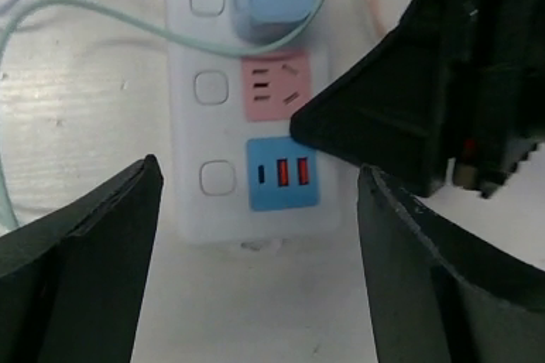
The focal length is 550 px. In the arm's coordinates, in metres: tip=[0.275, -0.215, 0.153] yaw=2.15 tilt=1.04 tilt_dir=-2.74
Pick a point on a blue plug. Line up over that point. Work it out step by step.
Blue plug: at (271, 7)
Where the gripper would land: (202, 177)
Error right in the picture ≈ 0.019 m
Error up in the picture ≈ 0.068 m
Picture right, in the arm's axes = (cos(yaw), sin(yaw)) = (cos(2.15), sin(2.15)) = (-0.547, 0.837)
Picture up, in the arm's axes = (-sin(yaw), cos(yaw)) = (-0.837, -0.547)
Move = error right × picture right + error up × picture up = 0.019 × (-0.547, 0.837) + 0.068 × (-0.837, -0.547) = (-0.067, -0.021) m
Goal = tip + move = (0.275, -0.215) + (-0.067, -0.021) = (0.208, -0.236) m
Length of the move = √((-0.067)² + (-0.021)²) = 0.070 m
Lined up to begin with (within 0.02 m)? 0.070 ≥ 0.02, so no
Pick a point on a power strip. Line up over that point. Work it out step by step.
Power strip: at (249, 184)
Where the gripper would land: (202, 177)
Error right in the picture ≈ 0.022 m
Error up in the picture ≈ -0.003 m
Picture right, in the arm's axes = (cos(yaw), sin(yaw)) = (cos(2.15), sin(2.15)) = (-0.547, 0.837)
Picture up, in the arm's axes = (-sin(yaw), cos(yaw)) = (-0.837, -0.547)
Move = error right × picture right + error up × picture up = 0.022 × (-0.547, 0.837) + (-0.003) × (-0.837, -0.547) = (-0.010, 0.020) m
Goal = tip + move = (0.275, -0.215) + (-0.010, 0.020) = (0.265, -0.195) m
Length of the move = √((-0.010)² + 0.020²) = 0.022 m
Lined up to begin with (within 0.02 m)? 0.022 ≥ 0.02, so no
